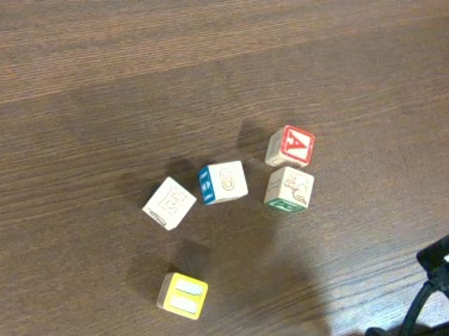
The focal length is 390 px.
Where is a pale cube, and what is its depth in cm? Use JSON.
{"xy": [168, 204], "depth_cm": 31.6}
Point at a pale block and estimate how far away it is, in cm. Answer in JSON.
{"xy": [291, 184], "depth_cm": 34.4}
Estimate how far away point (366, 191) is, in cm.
39.7
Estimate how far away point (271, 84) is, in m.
0.39
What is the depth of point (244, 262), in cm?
35.4
